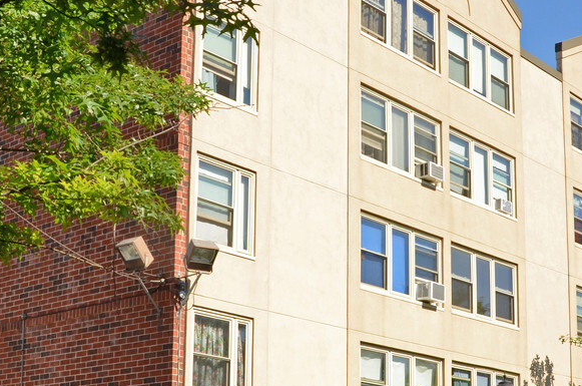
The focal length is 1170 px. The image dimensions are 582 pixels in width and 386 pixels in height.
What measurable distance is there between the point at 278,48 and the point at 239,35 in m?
0.94

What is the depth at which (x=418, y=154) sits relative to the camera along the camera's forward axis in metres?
25.6

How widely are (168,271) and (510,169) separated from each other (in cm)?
1199

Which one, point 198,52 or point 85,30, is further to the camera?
point 198,52

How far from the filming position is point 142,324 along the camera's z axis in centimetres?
1962

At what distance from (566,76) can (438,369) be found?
34.7 ft

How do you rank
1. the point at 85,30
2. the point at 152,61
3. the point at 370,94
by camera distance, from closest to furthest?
the point at 85,30 → the point at 152,61 → the point at 370,94

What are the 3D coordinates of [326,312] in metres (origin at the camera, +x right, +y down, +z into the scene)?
(0.67, 2.26, 22.10)

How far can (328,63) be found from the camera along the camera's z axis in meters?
23.2

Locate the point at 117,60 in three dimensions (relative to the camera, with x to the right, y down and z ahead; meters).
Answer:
(-1.31, -1.00, 8.92)

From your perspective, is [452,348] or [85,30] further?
[452,348]

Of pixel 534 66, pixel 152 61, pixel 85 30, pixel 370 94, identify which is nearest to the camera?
pixel 85 30

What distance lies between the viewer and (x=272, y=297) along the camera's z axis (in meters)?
21.0

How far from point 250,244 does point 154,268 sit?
6.81 ft

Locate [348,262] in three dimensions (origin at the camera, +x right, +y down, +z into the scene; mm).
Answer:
(1123, 1355, 22854)

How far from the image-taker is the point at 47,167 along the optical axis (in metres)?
13.0

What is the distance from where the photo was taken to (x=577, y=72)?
32462 mm

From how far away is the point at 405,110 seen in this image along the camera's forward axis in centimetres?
2533

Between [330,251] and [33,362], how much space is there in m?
5.89

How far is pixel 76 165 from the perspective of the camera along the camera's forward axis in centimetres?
1329

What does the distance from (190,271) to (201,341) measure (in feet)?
4.31

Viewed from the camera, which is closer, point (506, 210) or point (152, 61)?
point (152, 61)

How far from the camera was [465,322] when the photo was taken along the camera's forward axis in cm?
2600
